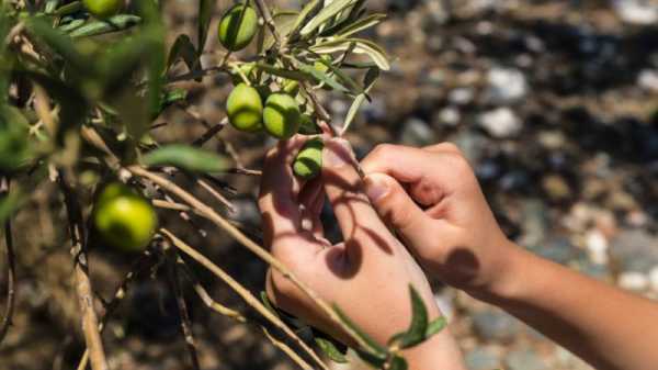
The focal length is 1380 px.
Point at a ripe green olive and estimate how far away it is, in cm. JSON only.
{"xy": [124, 219], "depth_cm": 50.4}
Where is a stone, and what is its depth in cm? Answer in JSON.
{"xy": [496, 325], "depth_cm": 138.4}
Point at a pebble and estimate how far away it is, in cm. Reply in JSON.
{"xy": [500, 123], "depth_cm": 165.7}
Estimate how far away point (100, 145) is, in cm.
51.1
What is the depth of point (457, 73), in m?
1.76
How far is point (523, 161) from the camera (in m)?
1.60
